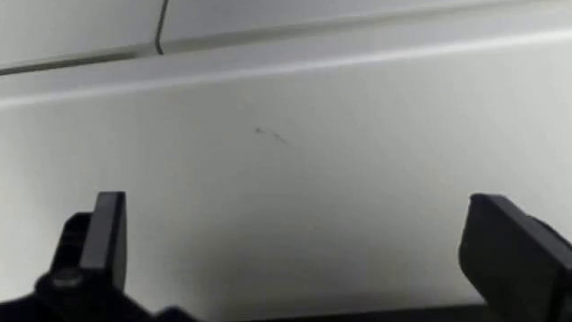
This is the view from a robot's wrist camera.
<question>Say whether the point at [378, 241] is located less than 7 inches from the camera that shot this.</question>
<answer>nope</answer>
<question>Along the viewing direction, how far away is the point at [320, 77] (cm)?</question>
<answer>34.3 centimetres</answer>
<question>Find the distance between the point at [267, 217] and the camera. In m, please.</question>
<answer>0.409 metres</answer>
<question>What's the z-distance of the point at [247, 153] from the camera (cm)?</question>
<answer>37.6 centimetres</answer>
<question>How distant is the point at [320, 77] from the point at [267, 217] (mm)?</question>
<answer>106 millimetres</answer>
